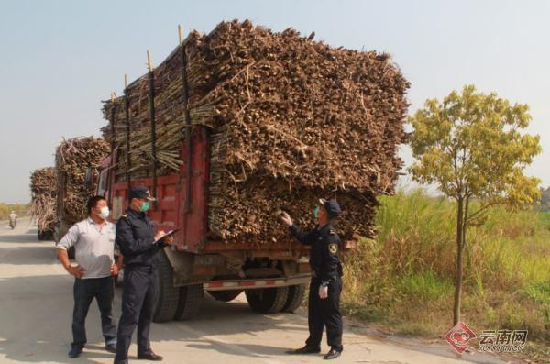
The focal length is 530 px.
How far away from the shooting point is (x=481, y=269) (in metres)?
9.09

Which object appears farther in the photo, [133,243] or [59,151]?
[59,151]

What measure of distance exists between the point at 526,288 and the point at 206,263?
16.9ft

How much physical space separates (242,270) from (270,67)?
2.62 m

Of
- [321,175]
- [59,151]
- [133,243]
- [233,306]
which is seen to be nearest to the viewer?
[133,243]

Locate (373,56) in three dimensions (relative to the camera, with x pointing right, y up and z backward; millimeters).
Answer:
(1297, 1653, -7023)

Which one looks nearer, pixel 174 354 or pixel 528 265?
pixel 174 354

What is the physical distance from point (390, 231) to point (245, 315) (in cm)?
360

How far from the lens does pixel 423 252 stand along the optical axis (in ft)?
30.8

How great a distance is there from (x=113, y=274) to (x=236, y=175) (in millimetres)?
1714

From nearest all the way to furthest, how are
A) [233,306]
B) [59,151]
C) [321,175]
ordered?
[321,175] < [233,306] < [59,151]

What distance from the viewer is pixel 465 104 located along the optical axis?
6547 millimetres

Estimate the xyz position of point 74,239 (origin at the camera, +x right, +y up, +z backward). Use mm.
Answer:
(-2091, -603, -5570)

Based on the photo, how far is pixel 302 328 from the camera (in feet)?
23.2

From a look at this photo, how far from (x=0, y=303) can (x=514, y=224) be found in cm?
1176

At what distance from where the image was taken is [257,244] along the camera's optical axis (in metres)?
6.13

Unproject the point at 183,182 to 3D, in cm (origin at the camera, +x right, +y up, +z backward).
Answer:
(-112, 0, -655)

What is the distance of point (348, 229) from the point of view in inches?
263

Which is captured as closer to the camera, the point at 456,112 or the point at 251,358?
the point at 251,358

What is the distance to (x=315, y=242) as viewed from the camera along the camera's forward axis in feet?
19.0

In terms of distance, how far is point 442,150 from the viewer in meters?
6.55

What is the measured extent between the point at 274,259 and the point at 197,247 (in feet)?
3.45

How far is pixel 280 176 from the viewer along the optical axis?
19.6ft
